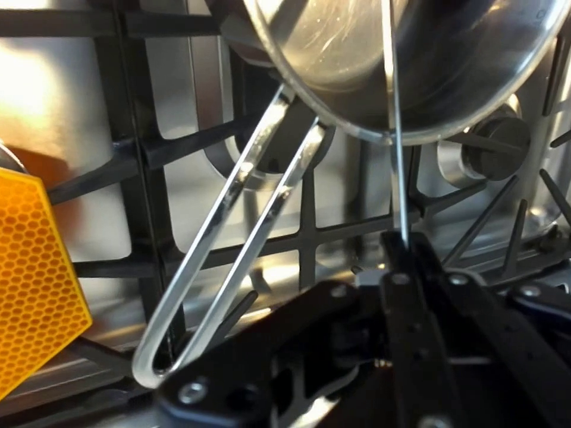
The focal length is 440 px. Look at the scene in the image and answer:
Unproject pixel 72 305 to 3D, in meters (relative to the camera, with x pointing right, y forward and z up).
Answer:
(-0.131, 0.282, -0.057)

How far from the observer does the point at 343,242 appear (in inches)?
15.38

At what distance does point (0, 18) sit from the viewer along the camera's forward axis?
21.2 cm

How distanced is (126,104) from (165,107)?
0.089 feet

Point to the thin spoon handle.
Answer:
[397, 154]

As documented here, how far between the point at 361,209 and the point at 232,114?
0.487ft

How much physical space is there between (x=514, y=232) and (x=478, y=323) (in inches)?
16.53

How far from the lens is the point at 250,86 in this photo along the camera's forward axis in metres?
0.298

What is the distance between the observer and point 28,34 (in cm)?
21.9

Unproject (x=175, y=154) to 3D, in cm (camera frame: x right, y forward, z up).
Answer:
(-6.5, 26.8, 3.5)

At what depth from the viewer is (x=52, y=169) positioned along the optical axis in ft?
0.930

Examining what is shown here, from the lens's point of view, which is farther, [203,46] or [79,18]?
[203,46]

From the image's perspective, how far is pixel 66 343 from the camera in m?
0.289

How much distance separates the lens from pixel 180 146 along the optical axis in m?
0.266

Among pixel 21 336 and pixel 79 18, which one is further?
pixel 21 336

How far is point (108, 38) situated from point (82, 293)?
6.01 inches

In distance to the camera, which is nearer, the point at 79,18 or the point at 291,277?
the point at 79,18

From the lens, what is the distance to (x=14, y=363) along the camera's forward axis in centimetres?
28.3
